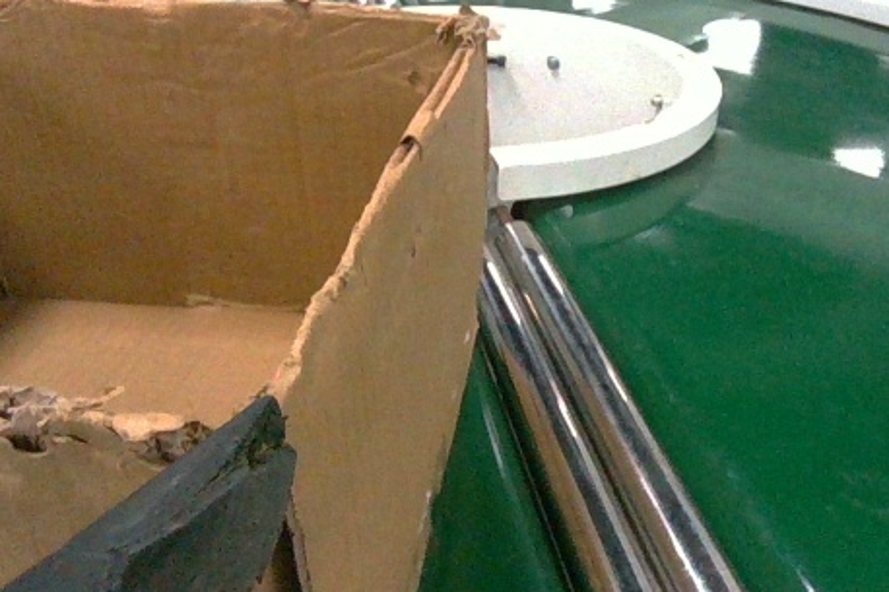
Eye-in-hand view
The left-right offset of the box near (189, 204) with respect to the end effector is 22 cm to the left.
In the gripper's forward direction, the gap from the tips to the box near (189, 204) measures 33 cm.
